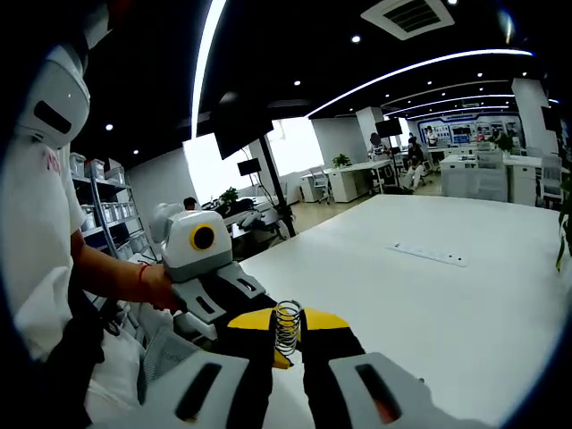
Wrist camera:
760 cm: is the point at [404, 163] farther than that from the camera?
=> No.
The point at [207, 252] is how far from the point at [404, 163]? Report lengths in cm. Just the number.
=> 504.8
The point at [387, 111] from the point at [371, 130], distance? Report lengths in cm. Just the number.
=> 132.2
Next, the distance between the point at [339, 263] and the point at [291, 231]. Report lengths in cm. Just the number.
=> 55.3
checking depth order, the point at [291, 231] or the point at [207, 252] nearer the camera?
=> point at [207, 252]
Depth check: is the point at [375, 299] in front of the point at [371, 130] from the camera's point of view?
=> Yes.
